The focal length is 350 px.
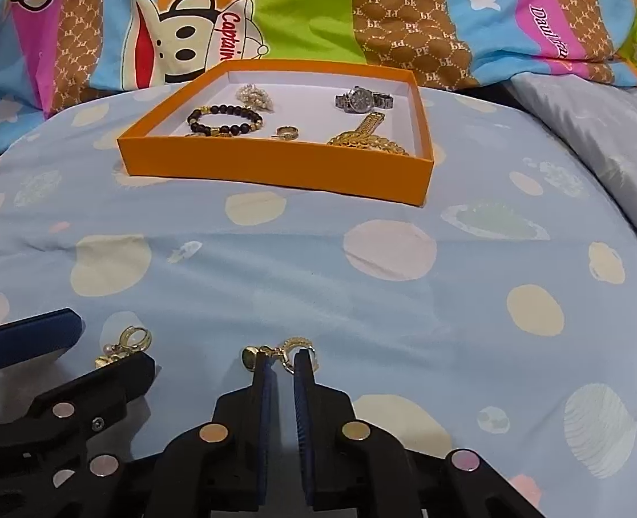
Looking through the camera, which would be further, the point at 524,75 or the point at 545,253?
the point at 524,75

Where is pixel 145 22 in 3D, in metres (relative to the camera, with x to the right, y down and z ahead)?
(-0.230, -0.341, 0.374)

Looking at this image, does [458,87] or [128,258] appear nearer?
[128,258]

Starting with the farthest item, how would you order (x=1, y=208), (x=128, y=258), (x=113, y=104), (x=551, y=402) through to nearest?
(x=113, y=104), (x=1, y=208), (x=128, y=258), (x=551, y=402)

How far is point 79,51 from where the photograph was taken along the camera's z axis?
1.341 ft

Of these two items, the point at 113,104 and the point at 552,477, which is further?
the point at 113,104

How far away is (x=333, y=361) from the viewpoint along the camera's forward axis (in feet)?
0.44

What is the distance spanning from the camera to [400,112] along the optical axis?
1.017 ft

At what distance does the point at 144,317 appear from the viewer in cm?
14.7

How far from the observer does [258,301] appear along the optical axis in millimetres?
154

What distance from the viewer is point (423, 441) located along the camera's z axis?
0.11 meters

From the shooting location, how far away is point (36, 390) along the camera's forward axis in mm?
115

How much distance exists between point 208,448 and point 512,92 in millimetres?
490

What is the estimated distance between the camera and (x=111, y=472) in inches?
2.13

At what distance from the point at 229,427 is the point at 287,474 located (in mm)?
43

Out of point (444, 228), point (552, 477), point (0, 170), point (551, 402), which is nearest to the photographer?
point (552, 477)

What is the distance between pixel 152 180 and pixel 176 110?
3.62 inches

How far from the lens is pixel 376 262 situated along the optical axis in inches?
6.79

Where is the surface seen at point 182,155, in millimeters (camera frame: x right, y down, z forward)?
(-86, -68, 210)

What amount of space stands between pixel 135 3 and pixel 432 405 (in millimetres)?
574

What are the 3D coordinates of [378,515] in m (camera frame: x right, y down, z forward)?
(0.012, 0.046, 0.051)

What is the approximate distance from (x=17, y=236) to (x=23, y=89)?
1.527ft

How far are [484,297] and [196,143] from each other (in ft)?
0.61
